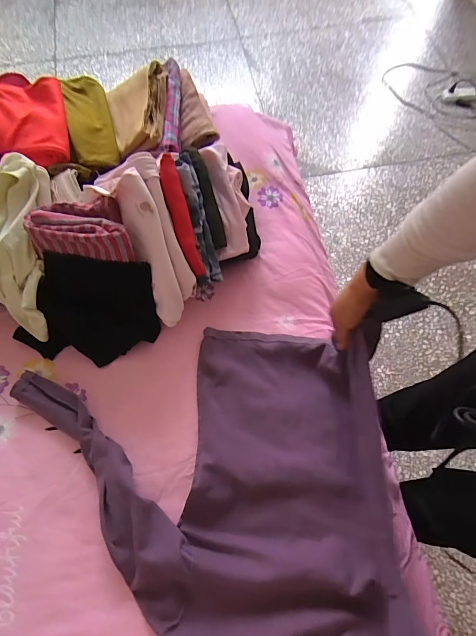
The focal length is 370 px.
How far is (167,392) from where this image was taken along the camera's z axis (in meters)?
0.669

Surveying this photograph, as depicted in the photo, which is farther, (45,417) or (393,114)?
(393,114)

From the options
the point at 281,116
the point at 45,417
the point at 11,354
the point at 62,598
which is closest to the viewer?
the point at 62,598

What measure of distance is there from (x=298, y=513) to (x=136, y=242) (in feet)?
1.723

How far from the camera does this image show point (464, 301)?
140.5 centimetres

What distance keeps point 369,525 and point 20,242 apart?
28.71 inches

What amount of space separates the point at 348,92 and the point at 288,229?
1.387 meters

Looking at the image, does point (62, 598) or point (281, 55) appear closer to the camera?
point (62, 598)

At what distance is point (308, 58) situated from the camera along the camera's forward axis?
1957 millimetres

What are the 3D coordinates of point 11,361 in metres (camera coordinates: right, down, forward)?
(-0.435, 0.088, 0.676)

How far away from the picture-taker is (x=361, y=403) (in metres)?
0.631

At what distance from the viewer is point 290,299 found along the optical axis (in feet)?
2.545

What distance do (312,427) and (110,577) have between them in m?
0.410

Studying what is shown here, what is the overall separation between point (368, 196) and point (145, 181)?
48.22 inches

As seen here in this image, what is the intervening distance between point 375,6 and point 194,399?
237.0cm

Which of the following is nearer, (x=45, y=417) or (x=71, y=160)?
(x=45, y=417)

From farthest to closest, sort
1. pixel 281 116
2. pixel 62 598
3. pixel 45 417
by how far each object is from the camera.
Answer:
pixel 281 116, pixel 45 417, pixel 62 598

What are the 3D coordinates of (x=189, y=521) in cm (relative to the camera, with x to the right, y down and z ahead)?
(-8.0, 33.4, 55.8)

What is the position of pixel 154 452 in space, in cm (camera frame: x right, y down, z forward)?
(-14.9, 24.1, 61.7)

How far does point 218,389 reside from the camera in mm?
667

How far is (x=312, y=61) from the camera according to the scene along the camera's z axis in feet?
6.392

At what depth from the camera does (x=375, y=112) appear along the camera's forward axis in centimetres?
182.8

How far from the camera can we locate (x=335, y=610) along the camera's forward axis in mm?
502
